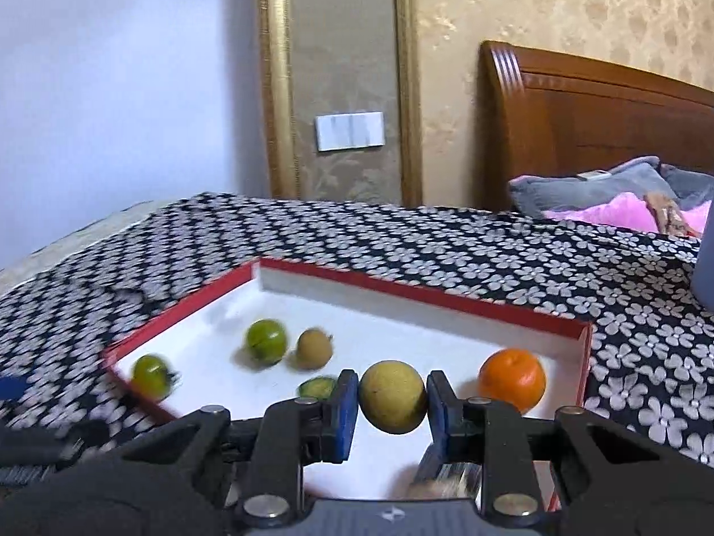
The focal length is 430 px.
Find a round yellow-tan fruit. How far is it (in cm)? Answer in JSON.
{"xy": [393, 395], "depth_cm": 12.5}
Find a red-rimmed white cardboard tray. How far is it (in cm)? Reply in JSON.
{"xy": [430, 293], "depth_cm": 33.6}
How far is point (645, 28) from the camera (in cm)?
129.8
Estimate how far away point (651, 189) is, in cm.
114.8
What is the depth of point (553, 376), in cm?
28.0
